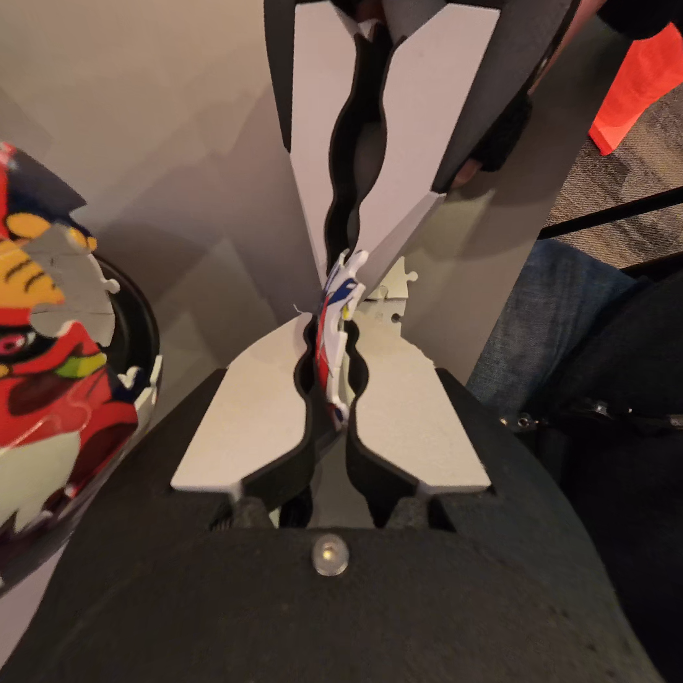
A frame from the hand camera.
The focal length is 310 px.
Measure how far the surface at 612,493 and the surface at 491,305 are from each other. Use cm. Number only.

11.7

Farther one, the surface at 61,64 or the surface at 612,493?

surface at 612,493

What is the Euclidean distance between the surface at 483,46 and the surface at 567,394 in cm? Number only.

19.9

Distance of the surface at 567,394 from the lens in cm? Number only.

20.4

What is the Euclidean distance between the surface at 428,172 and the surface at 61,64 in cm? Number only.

16.9

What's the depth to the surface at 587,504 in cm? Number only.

17.7

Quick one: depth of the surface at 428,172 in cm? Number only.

9.7

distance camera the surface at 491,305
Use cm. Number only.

19.7

